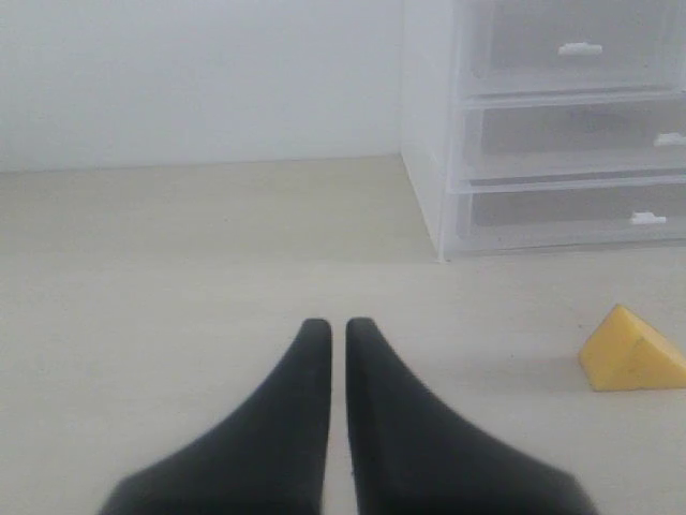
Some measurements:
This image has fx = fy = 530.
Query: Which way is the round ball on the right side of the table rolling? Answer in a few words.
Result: It's a wedge-shaped block, not a ball.
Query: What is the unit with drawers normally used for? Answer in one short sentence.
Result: It is used for storing things.
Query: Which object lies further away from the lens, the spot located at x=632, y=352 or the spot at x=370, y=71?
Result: spot at x=370, y=71
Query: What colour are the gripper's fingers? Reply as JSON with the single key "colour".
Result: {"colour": "black"}
